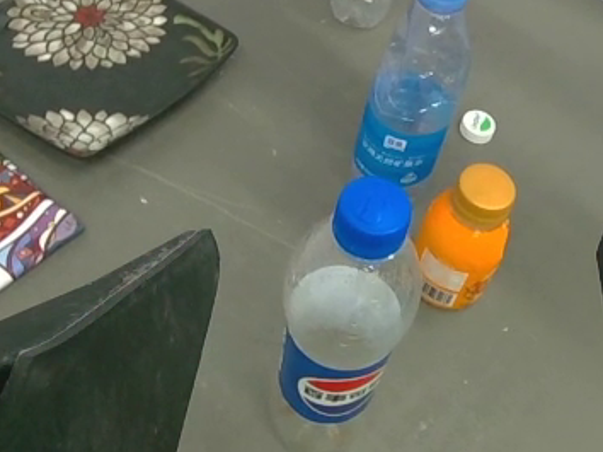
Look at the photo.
L/R offset to the blue-red label bottle at (341, 321) from the tips? [centimetres] A rough figure will do. Write numbers in words.
=> three centimetres left
